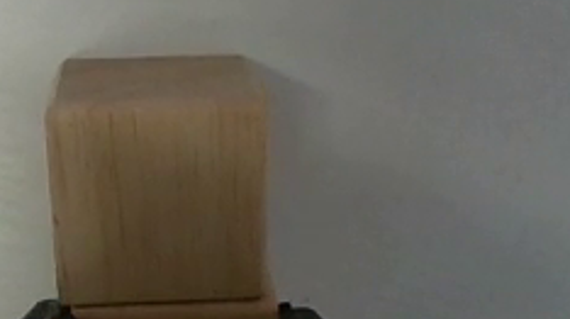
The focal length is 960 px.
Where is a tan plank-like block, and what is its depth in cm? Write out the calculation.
Location: (159, 140)
Edges: (53, 182), (264, 178)
Size in pixels = sqrt((264 - 53)^2 + (182 - 178)^2) = 211 px
Real size ≈ 2.9 cm
Distance = focal length * real size / size in pixels = 960 * 2.9 / 211 = 13.2 cm
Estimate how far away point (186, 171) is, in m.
0.129
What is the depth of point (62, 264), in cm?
13.4
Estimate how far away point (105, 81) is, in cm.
13.9
